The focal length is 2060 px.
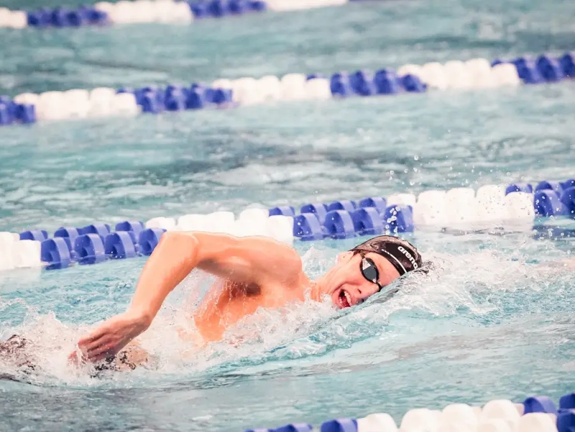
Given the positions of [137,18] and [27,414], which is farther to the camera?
[137,18]

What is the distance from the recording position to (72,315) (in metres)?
8.91

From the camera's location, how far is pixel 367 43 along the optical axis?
19.9 meters

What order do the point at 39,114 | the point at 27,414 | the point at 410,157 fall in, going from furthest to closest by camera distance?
the point at 39,114, the point at 410,157, the point at 27,414

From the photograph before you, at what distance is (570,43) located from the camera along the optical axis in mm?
18814

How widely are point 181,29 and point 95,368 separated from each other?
1507 cm

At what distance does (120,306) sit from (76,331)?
1820 millimetres

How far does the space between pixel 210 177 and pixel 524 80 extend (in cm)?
482

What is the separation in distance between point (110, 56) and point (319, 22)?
9.19ft

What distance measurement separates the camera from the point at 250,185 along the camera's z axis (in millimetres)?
13023

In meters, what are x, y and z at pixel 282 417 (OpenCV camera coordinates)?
(-0.02, 0.62, 6.38)

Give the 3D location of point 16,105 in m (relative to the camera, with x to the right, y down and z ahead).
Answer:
(-2.17, -0.88, 16.51)

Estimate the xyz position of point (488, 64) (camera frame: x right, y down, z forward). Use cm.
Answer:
(175, -131, 1788)

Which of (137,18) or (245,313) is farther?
(137,18)

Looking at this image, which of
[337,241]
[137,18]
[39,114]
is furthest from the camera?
[137,18]

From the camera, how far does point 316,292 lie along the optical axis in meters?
7.36

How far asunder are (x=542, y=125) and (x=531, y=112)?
2.53ft

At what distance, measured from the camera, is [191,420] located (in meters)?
6.31

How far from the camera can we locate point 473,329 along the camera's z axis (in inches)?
312

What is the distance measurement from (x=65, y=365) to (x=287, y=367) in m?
0.91

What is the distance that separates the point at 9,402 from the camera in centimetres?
653

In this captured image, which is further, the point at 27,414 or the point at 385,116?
the point at 385,116

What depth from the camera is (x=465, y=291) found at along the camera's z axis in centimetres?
835
